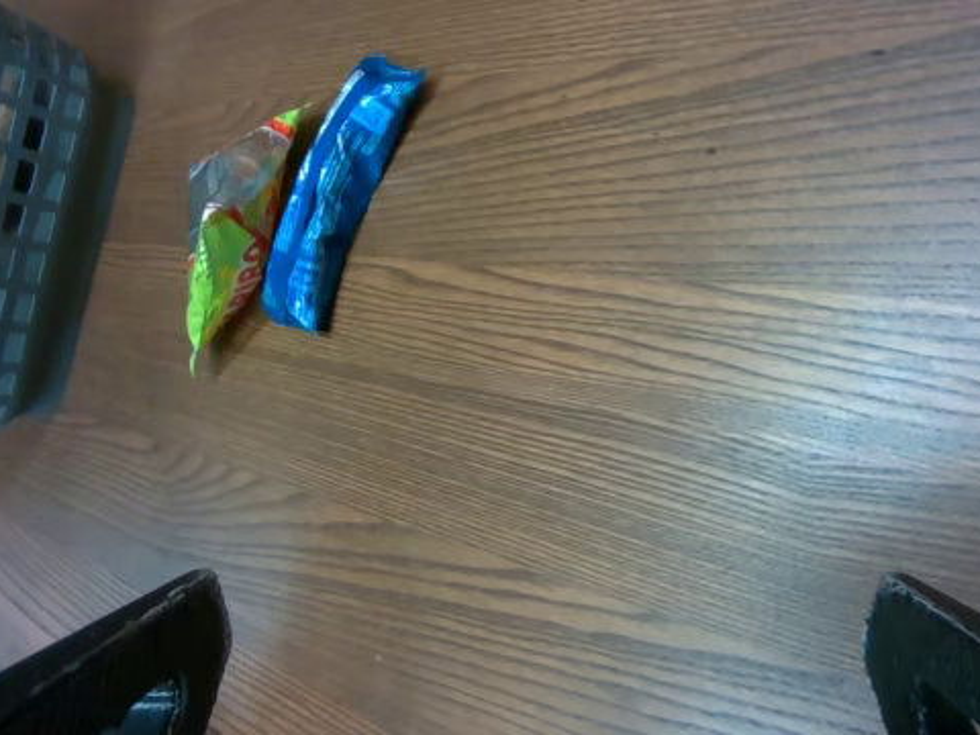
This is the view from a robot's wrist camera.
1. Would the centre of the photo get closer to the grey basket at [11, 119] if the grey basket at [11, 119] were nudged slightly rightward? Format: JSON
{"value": "yes"}
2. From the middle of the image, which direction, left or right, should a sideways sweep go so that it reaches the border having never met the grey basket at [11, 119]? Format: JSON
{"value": "right"}
